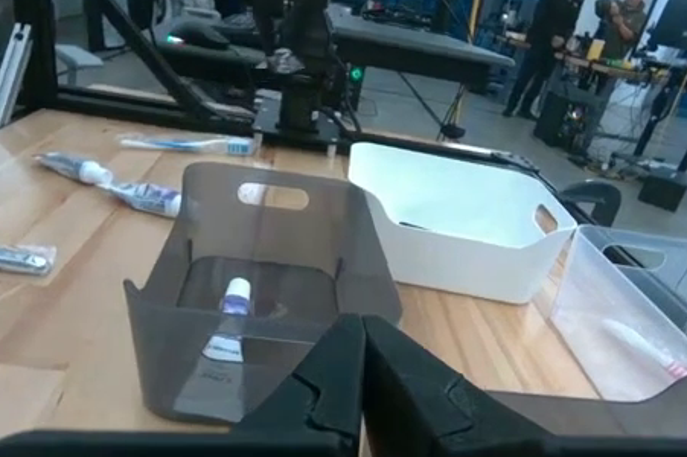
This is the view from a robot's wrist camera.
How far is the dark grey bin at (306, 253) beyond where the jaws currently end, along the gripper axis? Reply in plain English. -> To be level with the dark grey bin at (306, 253), the gripper must still advance 30 centimeters.
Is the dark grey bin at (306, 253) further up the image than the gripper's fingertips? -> Yes.
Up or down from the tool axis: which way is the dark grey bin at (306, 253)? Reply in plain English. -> To aim directly at the dark grey bin at (306, 253), the end effector must shift, in its own frame, down.
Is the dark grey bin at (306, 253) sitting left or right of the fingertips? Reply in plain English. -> Relative to the gripper, the dark grey bin at (306, 253) is on the left.
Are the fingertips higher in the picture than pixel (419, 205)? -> No.
